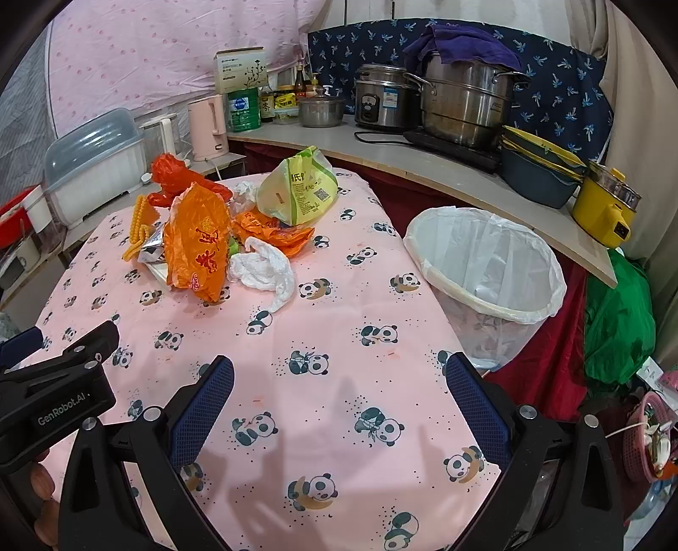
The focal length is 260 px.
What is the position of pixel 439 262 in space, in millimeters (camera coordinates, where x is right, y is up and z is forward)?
(187, 42, 472)

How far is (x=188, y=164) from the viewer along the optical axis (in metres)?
0.74

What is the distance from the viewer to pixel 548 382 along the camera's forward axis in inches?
19.84

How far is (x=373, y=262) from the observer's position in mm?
315

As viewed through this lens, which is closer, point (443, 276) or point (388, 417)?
point (388, 417)

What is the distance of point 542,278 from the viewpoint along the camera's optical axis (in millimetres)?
332

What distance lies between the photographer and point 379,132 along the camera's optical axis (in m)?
0.79

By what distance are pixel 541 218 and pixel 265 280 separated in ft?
1.72

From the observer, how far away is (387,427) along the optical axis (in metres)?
0.18

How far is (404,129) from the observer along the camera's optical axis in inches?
31.55

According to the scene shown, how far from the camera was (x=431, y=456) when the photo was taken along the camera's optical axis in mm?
160

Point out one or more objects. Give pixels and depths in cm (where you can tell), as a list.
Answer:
- counter (382,157): 57.0 cm
- bin (487,263): 44.2 cm
- rice cooker (386,102): 72.3 cm
- yellow pot (606,208)
- green bag (615,314)

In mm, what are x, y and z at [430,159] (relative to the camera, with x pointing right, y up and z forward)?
(229, 320, 589)

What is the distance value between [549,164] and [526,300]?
305 millimetres

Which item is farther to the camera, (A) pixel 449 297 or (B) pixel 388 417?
(A) pixel 449 297

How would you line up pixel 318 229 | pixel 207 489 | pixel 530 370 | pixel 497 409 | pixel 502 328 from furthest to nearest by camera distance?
pixel 530 370
pixel 318 229
pixel 502 328
pixel 207 489
pixel 497 409

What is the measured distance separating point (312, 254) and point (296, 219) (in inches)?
2.16

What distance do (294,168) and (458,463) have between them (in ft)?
1.29
